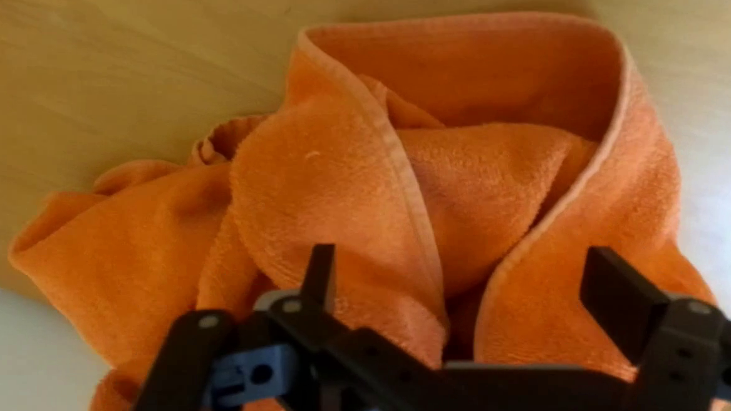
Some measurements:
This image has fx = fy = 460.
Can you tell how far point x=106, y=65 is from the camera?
I'd estimate 269 millimetres.
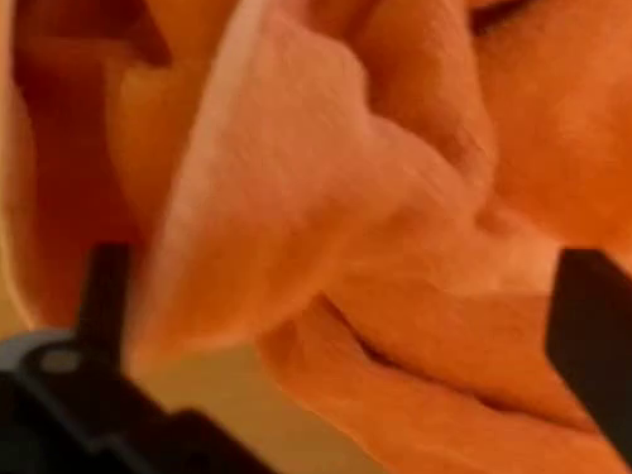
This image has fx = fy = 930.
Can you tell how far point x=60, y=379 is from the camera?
I'd estimate 112 millimetres.
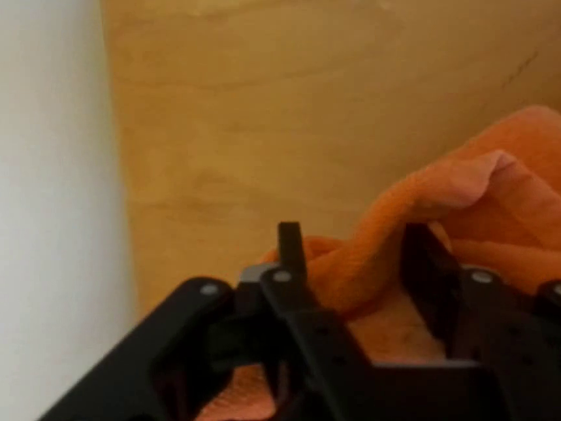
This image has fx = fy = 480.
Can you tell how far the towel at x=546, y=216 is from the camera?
I'd estimate 153 millimetres.
